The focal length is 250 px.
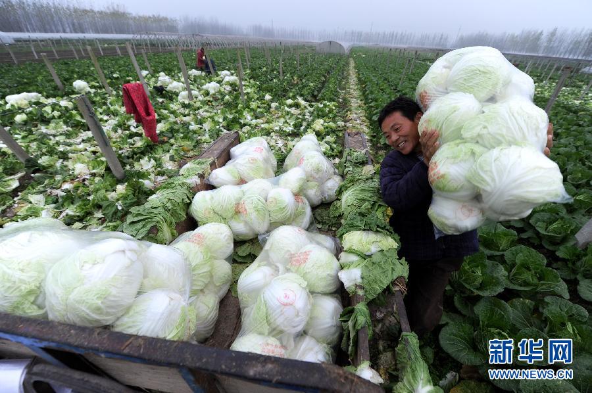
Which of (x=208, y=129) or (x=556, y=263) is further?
(x=208, y=129)

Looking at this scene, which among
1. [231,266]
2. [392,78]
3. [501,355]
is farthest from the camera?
[392,78]

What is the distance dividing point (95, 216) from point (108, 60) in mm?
26322

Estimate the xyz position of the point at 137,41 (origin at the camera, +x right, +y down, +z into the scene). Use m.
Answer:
(-32.81, -32.13, 52.09)

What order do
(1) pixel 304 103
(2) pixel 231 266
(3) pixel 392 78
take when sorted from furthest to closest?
(3) pixel 392 78 → (1) pixel 304 103 → (2) pixel 231 266

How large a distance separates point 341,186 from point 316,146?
1231mm

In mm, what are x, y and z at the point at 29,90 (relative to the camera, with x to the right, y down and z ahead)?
(-10220, -4080, 9688)

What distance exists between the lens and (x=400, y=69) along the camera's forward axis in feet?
80.7

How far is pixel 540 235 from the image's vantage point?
416 cm

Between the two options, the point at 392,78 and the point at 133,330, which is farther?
the point at 392,78

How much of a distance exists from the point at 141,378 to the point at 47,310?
82 cm

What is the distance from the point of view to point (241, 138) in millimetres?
5961

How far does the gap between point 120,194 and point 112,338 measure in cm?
338

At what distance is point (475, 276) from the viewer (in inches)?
115

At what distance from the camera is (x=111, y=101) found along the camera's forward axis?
8266 millimetres

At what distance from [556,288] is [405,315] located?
2.36 meters

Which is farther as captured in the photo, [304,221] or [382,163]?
[304,221]

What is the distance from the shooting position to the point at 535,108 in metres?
1.55

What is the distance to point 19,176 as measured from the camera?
458 cm

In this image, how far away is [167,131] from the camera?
21.8 feet

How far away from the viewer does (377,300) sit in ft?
7.26

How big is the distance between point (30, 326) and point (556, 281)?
4686mm

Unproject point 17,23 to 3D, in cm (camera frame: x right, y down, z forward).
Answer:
(-6071, -3777, 5497)
